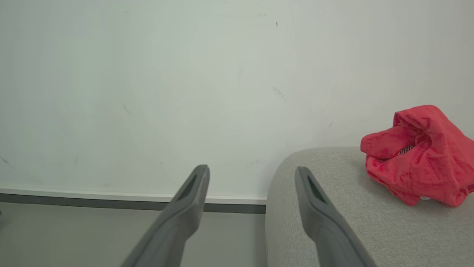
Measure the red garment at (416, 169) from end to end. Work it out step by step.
Physical span: about 12.5 cm
Endpoints: (395, 195), (454, 125)
Span in the image = sqrt((454 - 395)^2 + (195 - 125)^2) = 92 px
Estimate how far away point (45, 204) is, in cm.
78.5
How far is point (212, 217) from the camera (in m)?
0.77
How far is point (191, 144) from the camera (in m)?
0.67
